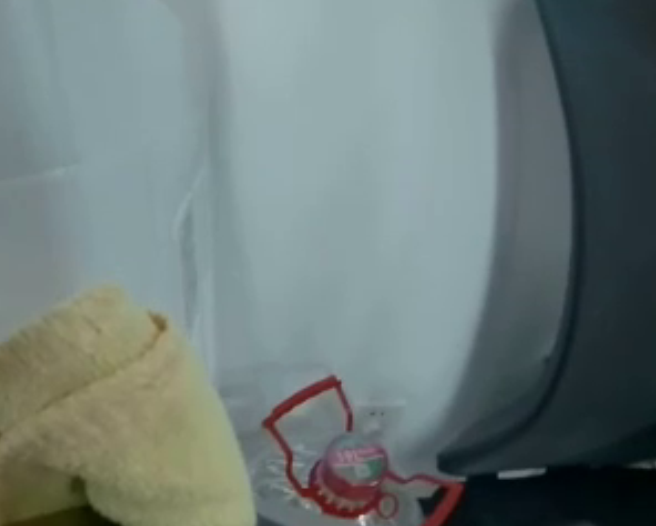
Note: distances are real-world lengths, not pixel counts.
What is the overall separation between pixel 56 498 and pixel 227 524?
4.5cm

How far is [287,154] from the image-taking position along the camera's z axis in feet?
1.122

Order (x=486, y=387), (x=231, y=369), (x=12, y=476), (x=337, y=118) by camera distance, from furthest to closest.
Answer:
1. (x=486, y=387)
2. (x=231, y=369)
3. (x=337, y=118)
4. (x=12, y=476)

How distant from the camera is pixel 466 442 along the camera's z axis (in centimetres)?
32.1

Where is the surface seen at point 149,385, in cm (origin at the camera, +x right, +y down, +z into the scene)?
(-3.7, 2.6, 6.2)

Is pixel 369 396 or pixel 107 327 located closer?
pixel 107 327

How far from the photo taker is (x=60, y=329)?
0.055 m

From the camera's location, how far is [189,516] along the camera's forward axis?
58mm

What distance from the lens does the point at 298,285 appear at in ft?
1.273

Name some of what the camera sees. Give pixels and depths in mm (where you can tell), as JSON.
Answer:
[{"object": "yellow cloth", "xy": [107, 440], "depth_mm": 53}, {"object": "dark office chair", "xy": [654, 220]}]

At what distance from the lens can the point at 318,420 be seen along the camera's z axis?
452 millimetres

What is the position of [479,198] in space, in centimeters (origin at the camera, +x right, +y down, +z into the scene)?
(17.2, -7.3, 40.1)

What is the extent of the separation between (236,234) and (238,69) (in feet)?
0.535

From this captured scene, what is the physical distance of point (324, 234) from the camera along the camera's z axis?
37.6cm

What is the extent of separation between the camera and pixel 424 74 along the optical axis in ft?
1.145

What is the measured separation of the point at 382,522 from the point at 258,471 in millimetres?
150

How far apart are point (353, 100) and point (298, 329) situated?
0.254 metres
